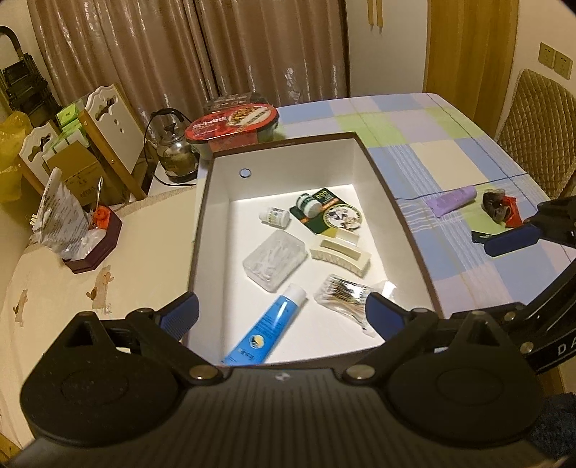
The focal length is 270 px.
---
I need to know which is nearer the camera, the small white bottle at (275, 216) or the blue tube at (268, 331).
the blue tube
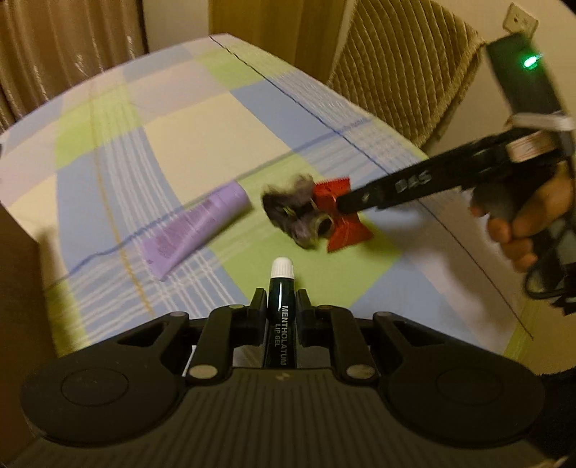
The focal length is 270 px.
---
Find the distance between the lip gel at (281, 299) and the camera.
140 millimetres
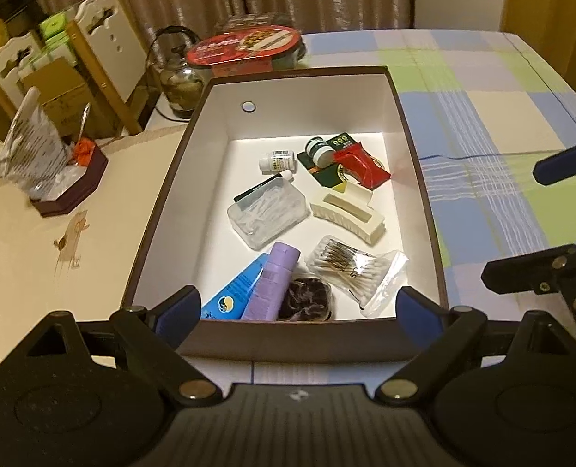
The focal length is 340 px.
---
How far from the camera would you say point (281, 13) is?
611 millimetres
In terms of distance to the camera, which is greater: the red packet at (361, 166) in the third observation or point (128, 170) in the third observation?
point (128, 170) in the third observation
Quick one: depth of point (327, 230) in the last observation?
404 millimetres
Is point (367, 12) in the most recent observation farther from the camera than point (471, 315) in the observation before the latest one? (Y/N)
Y
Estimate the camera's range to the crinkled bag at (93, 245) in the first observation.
787 millimetres
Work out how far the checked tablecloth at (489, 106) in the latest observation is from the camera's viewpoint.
499 millimetres
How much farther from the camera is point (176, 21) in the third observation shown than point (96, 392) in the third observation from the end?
1336 millimetres
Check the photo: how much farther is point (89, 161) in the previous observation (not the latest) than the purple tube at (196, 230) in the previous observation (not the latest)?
54 millimetres
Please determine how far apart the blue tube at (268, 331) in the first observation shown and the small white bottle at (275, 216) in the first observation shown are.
189 millimetres
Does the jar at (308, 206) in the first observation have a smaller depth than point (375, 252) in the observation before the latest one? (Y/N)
N
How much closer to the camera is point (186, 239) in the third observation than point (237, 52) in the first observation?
935 millimetres
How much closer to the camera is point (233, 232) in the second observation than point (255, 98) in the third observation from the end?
370 millimetres
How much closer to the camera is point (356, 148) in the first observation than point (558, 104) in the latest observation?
65 millimetres
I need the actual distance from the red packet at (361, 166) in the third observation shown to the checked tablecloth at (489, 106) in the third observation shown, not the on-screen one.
305 millimetres
